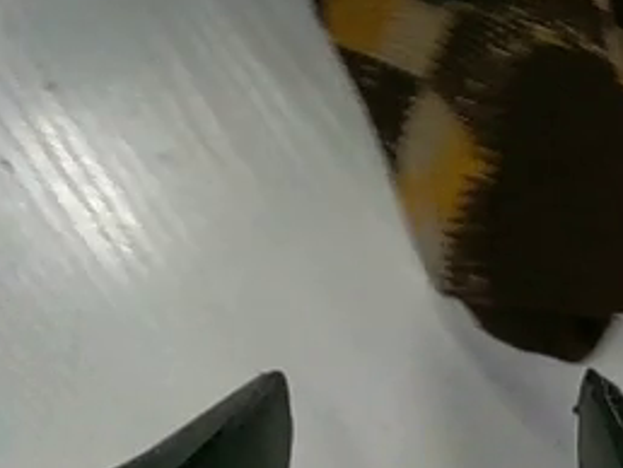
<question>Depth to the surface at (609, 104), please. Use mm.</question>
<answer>158 millimetres</answer>
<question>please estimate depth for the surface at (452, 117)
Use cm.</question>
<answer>16.8 centimetres</answer>
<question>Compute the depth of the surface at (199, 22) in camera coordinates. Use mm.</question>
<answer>217 millimetres</answer>
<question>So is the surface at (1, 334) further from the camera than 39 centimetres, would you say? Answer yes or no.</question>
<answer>no</answer>
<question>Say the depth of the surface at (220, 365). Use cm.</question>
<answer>22.1 centimetres</answer>
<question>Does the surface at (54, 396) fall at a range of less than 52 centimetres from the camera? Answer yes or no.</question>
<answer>yes</answer>
